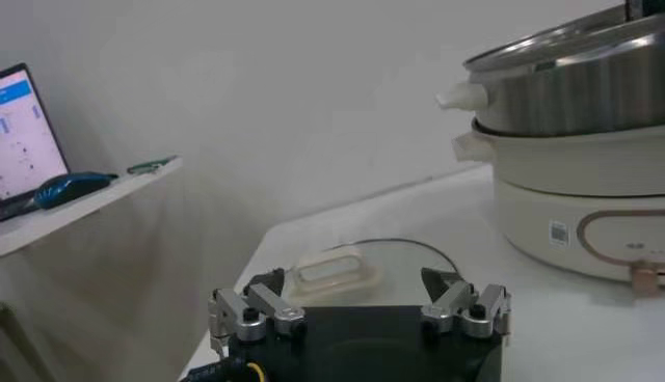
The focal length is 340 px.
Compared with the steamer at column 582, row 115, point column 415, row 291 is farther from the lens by 4.9in.
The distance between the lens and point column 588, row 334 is 10.6in.
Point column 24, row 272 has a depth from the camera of 36.9in.
